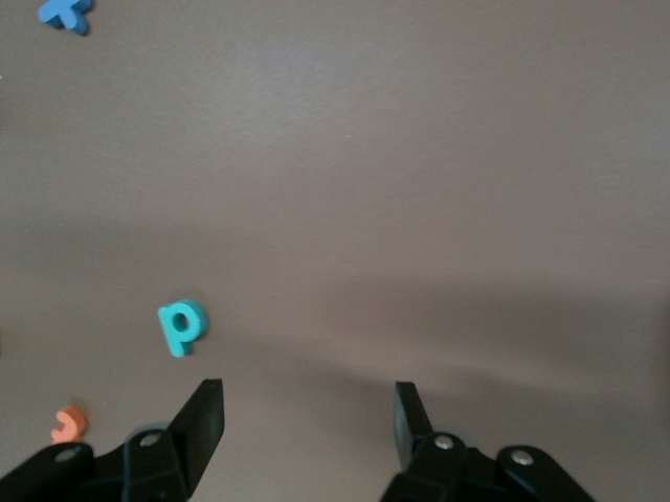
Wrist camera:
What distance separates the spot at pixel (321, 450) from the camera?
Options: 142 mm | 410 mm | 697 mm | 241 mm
241 mm
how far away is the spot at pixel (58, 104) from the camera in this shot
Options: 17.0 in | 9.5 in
9.5 in
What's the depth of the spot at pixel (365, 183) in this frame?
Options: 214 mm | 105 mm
214 mm
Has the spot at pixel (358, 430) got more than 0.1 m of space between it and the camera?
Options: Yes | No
Yes
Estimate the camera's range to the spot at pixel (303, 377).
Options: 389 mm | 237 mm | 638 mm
237 mm
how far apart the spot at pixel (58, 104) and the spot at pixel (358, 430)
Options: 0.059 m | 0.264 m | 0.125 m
0.264 m
